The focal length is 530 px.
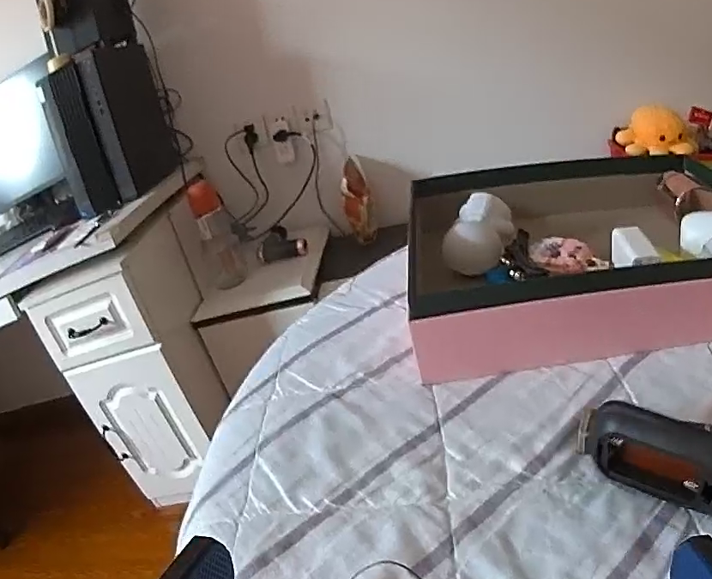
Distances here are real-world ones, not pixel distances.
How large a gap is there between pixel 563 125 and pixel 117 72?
1.110m

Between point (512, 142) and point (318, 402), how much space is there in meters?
1.189

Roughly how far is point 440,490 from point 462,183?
0.322m

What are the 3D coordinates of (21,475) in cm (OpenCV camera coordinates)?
(-126.5, 59.3, 157.5)

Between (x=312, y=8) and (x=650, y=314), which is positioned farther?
(x=312, y=8)

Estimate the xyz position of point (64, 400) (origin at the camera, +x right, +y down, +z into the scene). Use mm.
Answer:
(-1159, 369, 1822)

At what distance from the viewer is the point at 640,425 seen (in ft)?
0.606

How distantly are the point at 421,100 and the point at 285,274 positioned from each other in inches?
21.91

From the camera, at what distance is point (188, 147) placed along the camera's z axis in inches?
54.17

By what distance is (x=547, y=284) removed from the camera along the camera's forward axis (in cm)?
27.8

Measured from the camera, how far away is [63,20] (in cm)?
95.9

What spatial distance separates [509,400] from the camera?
277mm

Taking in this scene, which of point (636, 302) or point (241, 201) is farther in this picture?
point (241, 201)

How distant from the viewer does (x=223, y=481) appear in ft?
0.911

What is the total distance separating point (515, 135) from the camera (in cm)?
131.7

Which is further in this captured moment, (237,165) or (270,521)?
(237,165)

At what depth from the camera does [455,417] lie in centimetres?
27.6

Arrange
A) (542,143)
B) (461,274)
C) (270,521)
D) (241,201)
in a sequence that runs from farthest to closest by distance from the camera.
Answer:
(241,201)
(542,143)
(461,274)
(270,521)

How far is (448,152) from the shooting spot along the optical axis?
1.351 meters

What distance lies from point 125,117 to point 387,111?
64.2 cm

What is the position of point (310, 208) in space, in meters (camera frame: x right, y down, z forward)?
(-0.127, -0.222, 1.427)

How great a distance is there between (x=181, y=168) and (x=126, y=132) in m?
0.198

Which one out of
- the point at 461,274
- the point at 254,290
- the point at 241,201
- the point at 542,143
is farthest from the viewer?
the point at 241,201
